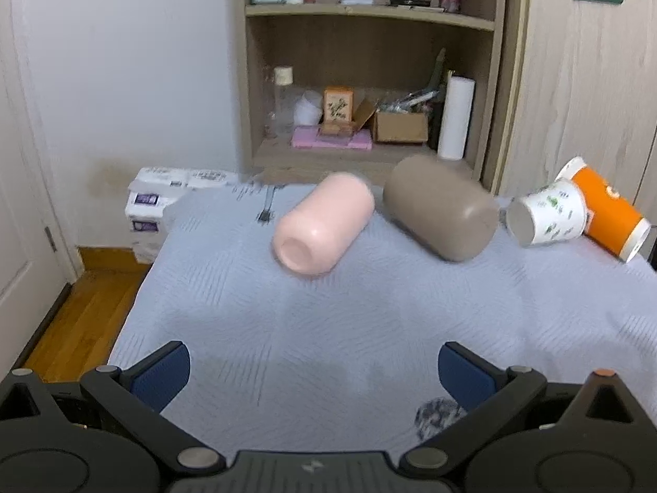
(1) If the image were rotated 180 degrees, which side of the small white paper cup near column 549, row 215 would the pink cup near column 312, row 237 be on, left or right?
Solution: right
(2) If the pink cup near column 312, row 237 were shoved sideways into the orange cup near column 616, row 225, which side of the pink cup near column 312, row 237 would take the hit, left or right, as the camera sees it?
Solution: right
(3) In standard image coordinates, is the x value of the orange cup near column 616, row 225 less than half the image width?
Solution: no
